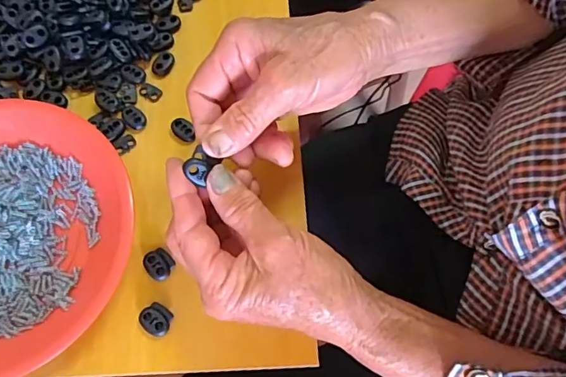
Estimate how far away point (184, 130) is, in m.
0.374
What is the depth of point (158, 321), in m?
0.322
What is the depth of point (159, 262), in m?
0.334
